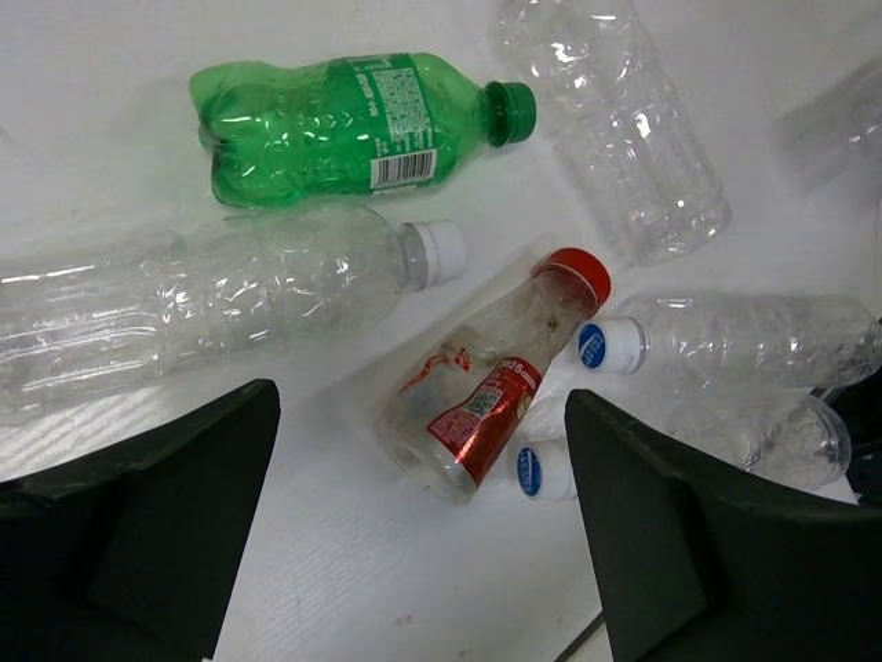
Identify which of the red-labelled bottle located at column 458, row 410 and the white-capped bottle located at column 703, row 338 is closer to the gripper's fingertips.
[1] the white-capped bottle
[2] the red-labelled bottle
2

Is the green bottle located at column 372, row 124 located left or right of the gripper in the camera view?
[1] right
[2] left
2

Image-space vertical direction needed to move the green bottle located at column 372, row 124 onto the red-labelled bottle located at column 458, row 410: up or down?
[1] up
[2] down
2

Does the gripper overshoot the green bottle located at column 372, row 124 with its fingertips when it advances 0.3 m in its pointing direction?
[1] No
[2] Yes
2

